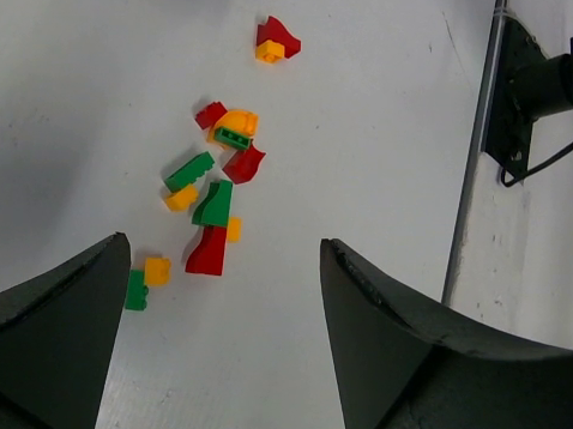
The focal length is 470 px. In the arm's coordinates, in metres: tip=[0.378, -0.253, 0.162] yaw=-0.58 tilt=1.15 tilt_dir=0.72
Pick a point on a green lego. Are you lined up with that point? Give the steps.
Green lego: pixel (201, 163)
Where the gripper would land if it went straight down: (101, 262)
Gap right in the image ≈ 0.057 m
Gap up in the image ≈ 0.066 m
Image right, in the arm's axes = (cos(yaw), sin(yaw)) = (cos(-0.58), sin(-0.58)) = (0.836, -0.548)
Image up, in the arm's axes = (-sin(yaw), cos(yaw)) = (0.548, 0.836)
Move = gap right · image right + gap up · image up = 0.057 · (0.836, -0.548) + 0.066 · (0.548, 0.836) = (0.084, 0.024) m
New position = tip + move = (0.378, -0.253) + (0.084, 0.024) = (0.462, -0.229) m
Distance to move = √(0.084² + 0.024²) = 0.087 m
Lined up (within 0.02 m)? 0.087 ≥ 0.02, so no
